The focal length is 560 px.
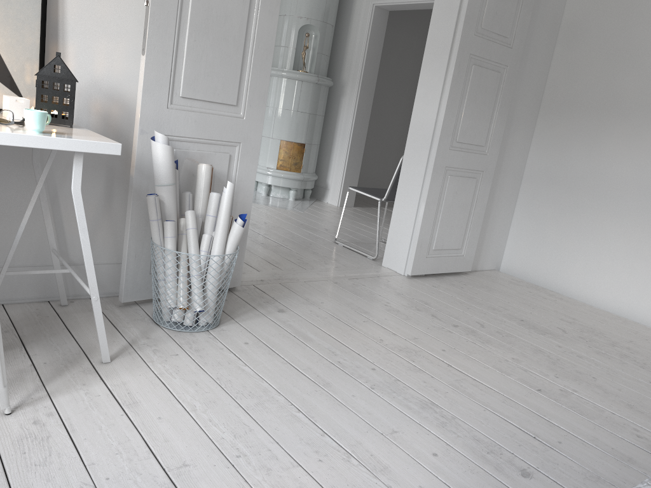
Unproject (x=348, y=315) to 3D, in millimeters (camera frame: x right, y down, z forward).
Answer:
(119, 377, 2889)

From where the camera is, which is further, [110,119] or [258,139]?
[258,139]

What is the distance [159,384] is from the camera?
1.91 m

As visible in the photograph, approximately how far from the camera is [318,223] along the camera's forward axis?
5157 mm

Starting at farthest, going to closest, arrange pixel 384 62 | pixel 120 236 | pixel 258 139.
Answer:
1. pixel 384 62
2. pixel 258 139
3. pixel 120 236

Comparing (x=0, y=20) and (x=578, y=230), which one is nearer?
(x=0, y=20)

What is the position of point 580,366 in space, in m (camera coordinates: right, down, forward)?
(1.23, 0.61, 2.73)

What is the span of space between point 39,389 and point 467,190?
2975 mm

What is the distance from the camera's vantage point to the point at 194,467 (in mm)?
1519

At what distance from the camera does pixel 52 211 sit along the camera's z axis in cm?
235

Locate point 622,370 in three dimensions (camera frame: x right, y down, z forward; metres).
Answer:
(1.47, 0.63, 2.79)

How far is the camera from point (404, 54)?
24.1 feet

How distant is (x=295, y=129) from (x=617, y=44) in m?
3.11

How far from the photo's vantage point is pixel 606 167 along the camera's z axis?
390cm

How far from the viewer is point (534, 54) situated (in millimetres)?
4058

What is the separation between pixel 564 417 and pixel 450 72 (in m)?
2.19

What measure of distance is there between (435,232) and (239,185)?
159 cm

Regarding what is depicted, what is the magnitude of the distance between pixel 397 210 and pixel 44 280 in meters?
2.28

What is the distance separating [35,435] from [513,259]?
147 inches

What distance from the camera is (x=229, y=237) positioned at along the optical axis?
2453mm

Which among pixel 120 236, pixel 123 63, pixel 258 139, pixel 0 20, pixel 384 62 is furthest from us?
pixel 384 62

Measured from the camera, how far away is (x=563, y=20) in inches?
163

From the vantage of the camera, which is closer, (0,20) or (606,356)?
(0,20)
